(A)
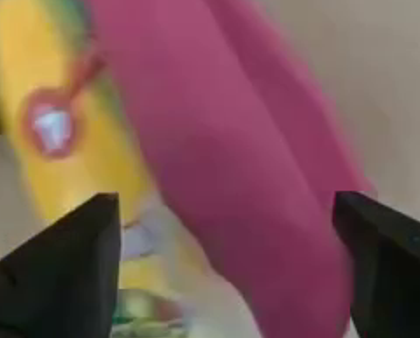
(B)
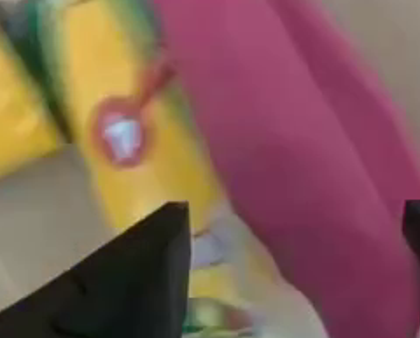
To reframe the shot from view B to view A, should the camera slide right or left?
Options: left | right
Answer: right
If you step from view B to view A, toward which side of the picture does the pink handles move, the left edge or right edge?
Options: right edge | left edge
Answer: left edge
